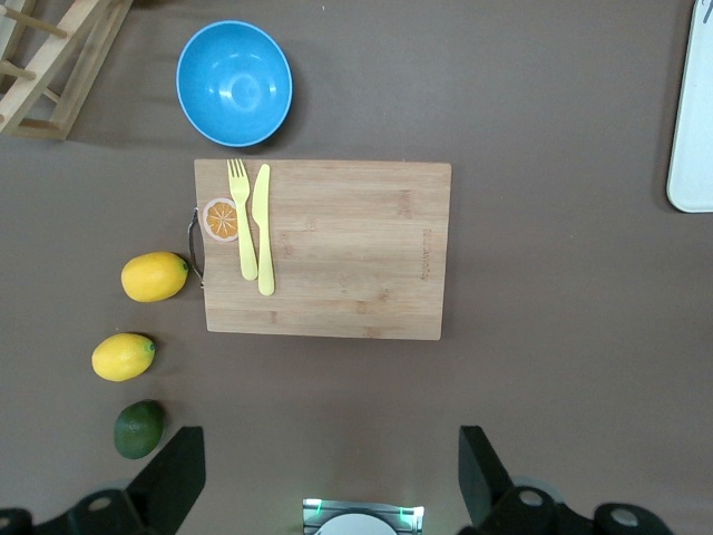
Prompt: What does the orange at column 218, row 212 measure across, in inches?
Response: 1.8 in.

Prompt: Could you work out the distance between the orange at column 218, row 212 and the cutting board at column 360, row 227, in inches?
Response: 7.3 in.

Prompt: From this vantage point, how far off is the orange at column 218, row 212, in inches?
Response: 22.1 in.

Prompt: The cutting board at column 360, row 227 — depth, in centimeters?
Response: 56.0 cm.

